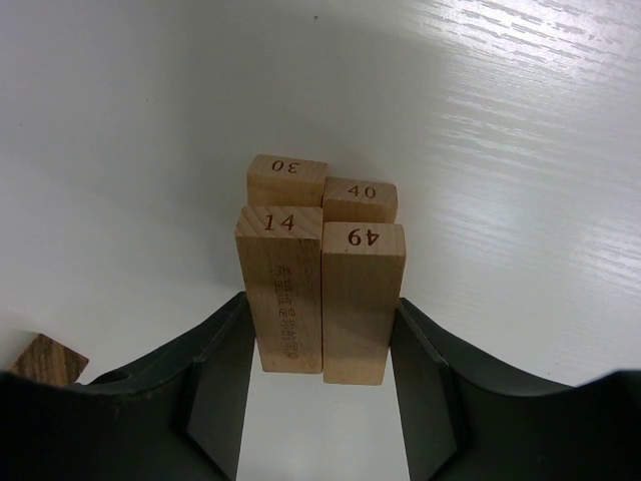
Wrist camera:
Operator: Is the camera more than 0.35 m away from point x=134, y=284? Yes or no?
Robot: No
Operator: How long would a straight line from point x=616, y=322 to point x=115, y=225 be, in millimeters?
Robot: Approx. 215 mm
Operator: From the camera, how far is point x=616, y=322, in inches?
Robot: Approx. 6.6 in
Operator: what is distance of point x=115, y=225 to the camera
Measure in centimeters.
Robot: Approx. 16.0 cm
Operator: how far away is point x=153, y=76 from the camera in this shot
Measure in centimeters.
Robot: Approx. 12.3 cm
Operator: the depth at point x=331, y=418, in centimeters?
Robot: Approx. 23.2 cm
